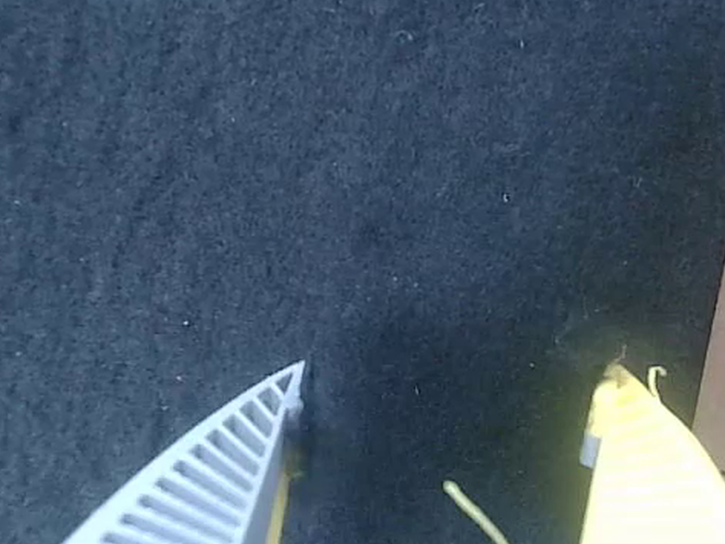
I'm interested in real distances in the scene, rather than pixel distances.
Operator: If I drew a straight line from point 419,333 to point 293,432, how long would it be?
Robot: Point 419,333 and point 293,432 sit about 4.5 centimetres from each other.
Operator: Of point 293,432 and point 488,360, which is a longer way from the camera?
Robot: Of the pair point 293,432 and point 488,360, the one farther out is point 488,360.
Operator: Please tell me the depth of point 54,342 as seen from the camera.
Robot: Judging by eye, point 54,342 is 14.7 centimetres from the camera.
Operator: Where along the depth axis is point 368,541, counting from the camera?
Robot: The distance from the camera to point 368,541 is 14.7 centimetres.
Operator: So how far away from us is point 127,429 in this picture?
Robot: The range from the camera to point 127,429 is 14.7 centimetres.
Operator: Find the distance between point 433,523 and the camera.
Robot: Point 433,523 has a depth from the camera of 14.8 centimetres.
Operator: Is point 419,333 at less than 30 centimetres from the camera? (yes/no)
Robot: Yes
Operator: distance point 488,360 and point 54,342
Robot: Point 54,342 lies at a distance from point 488,360 of about 9.1 centimetres.
